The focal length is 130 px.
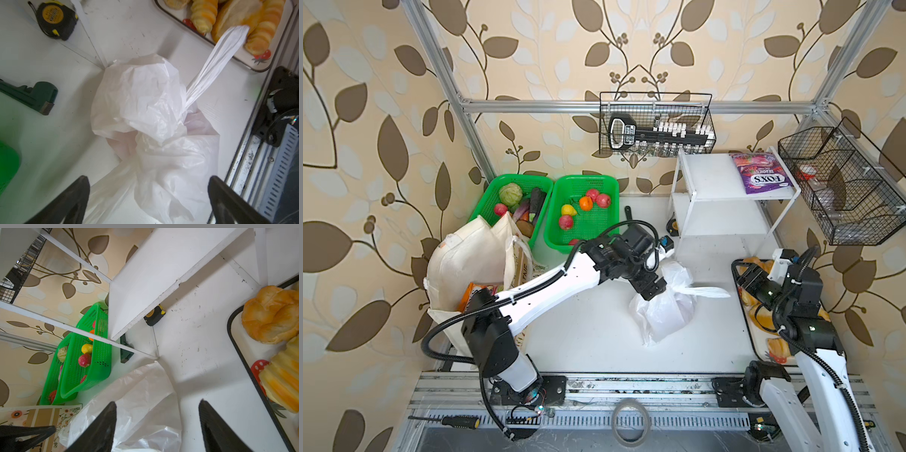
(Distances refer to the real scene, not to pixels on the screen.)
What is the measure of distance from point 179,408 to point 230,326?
202 mm

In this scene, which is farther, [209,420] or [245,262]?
[245,262]

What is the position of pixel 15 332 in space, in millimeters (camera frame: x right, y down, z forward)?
(-735, -40, 747)

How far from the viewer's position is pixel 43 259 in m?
0.47

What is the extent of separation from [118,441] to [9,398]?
2.620ft

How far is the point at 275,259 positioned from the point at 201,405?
0.34 meters

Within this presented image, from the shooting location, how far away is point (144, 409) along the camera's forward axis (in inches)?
8.76

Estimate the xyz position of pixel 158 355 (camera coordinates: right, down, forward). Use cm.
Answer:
(3.1, 4.4, 37.6)

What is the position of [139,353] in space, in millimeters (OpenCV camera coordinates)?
(-24, 32, 326)

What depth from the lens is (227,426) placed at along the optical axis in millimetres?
62

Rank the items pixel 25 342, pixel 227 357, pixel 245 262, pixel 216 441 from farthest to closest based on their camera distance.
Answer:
pixel 25 342
pixel 245 262
pixel 227 357
pixel 216 441

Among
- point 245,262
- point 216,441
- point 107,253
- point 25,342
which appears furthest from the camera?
point 25,342

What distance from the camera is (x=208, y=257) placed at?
15.7 cm

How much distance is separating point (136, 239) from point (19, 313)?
1.402 ft

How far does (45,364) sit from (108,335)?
0.80 m

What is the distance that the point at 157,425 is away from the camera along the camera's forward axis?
22.4cm

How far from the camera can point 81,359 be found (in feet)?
2.06

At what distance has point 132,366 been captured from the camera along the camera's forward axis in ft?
1.46

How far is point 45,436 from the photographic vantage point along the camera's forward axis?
252 mm

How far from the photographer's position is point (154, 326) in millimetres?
428

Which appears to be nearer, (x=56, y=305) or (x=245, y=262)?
(x=245, y=262)

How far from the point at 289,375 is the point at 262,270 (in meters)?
0.15

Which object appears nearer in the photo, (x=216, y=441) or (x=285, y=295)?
(x=216, y=441)
